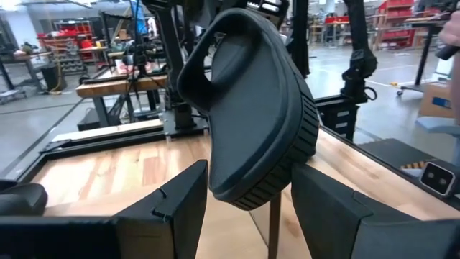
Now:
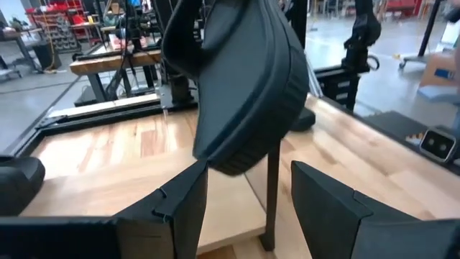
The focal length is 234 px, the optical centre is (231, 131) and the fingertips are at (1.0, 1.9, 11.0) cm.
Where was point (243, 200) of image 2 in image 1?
[245, 233]
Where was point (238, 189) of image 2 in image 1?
[241, 222]
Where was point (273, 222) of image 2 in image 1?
[275, 253]
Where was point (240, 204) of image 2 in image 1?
[241, 237]
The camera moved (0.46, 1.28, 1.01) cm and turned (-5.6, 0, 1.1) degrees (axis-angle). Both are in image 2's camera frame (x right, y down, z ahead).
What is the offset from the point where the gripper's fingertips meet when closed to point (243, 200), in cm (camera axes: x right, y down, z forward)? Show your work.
In image 1: (245, 233)
Lens distortion: small
Corrected for the turn = (245, 233) rotated by (5.6, 0, -1.1) degrees = (246, 207)
Parallax in y = 207 − 200 = 7 px, too small to triangulate
Depth by eye ≈ 30.3 cm
Right of the camera = (x − centre x) × depth ÷ focal length = (243 − 231) × 30.3 ÷ 234 = 1.6 cm
Down from the camera = (y − centre y) × depth ÷ focal length = (200 − 131) × 30.3 ÷ 234 = 8.9 cm
From the fingertips = (right, down, depth) − fingertips = (1.6, 8.9, 30.3) − (1.0, 1.9, 11.0) = (0.6, 7.0, 19.3) cm
Would the fingertips close on that exact spot? no
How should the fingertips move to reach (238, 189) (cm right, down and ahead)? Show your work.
In image 1: (241, 222)
Lens distortion: small
Corrected for the turn = (241, 222) rotated by (5.6, 0, -1.1) degrees = (242, 196)
Parallax in y = 196 − 189 = 7 px, too small to triangulate
Depth by eye ≈ 32.1 cm
Right of the camera = (x − centre x) × depth ÷ focal length = (238 − 231) × 32.1 ÷ 234 = 1.0 cm
Down from the camera = (y − centre y) × depth ÷ focal length = (189 − 131) × 32.1 ÷ 234 = 8.0 cm
From the fingertips = (right, down, depth) − fingertips = (1.0, 8.0, 32.1) − (1.0, 1.9, 11.0) = (0.0, 6.1, 21.1) cm
Would the fingertips close on that exact spot? no
